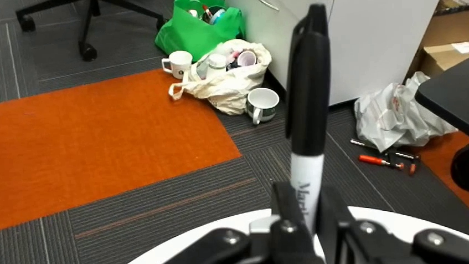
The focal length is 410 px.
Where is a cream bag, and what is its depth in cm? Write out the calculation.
Pixel: (226, 91)
Edges: (170, 59), (261, 84)
Size in pixels = √((261 − 170)² + (84 − 59)²) = 94 px
Actual size ≈ 37.2 cm
Distance = focal length × actual size / size in pixels = 410 × 37.2 / 94 = 162.3 cm
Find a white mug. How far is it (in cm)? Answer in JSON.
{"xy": [180, 64], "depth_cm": 158.5}
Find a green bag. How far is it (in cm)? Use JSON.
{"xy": [204, 28], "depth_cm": 159.5}
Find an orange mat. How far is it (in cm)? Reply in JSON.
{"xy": [82, 153], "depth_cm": 137.1}
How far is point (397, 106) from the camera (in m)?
1.418
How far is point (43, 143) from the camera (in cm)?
138.8
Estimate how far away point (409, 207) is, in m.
1.292
